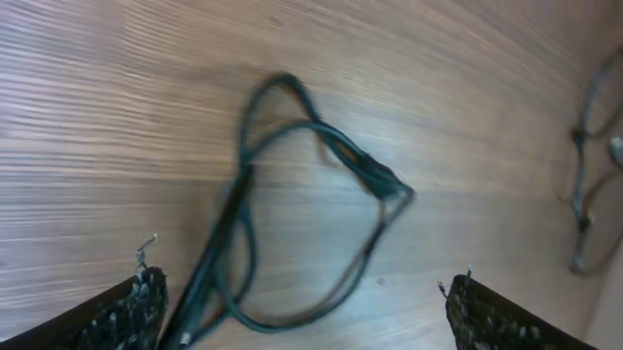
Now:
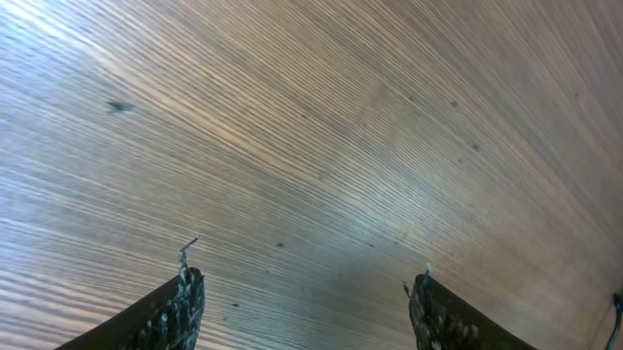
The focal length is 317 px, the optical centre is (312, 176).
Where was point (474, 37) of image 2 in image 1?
out of view
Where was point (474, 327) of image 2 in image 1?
on the gripper
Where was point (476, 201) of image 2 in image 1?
[336, 75]
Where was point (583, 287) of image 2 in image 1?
[534, 134]
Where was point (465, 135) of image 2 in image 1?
out of view
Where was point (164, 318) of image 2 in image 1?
on the gripper
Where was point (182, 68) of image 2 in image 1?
out of view
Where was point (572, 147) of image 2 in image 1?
out of view
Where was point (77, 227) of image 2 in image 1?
out of view
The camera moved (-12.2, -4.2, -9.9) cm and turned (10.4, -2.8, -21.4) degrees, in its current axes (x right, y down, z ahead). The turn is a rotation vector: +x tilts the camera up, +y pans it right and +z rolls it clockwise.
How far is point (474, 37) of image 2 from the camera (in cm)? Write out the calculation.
In image 1: out of view, so can't triangulate
Depth by eye ≈ 26.2 cm
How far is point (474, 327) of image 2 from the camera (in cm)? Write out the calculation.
In image 1: it moves with the camera, so can't triangulate
Depth by eye ≈ 6.3 cm
